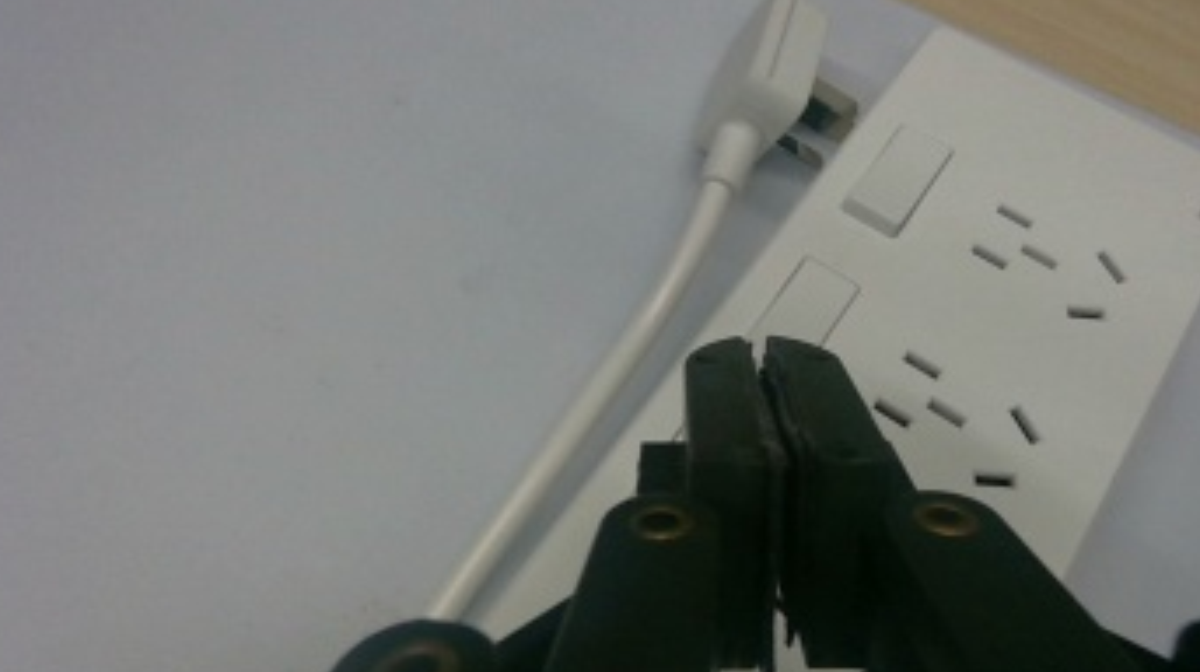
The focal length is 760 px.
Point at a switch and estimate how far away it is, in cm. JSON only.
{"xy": [883, 201], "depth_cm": 16.8}
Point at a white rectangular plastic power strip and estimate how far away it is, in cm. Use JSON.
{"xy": [991, 260], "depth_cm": 16.3}
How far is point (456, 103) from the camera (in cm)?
21.4
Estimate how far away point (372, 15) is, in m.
0.23
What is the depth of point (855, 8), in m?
0.23
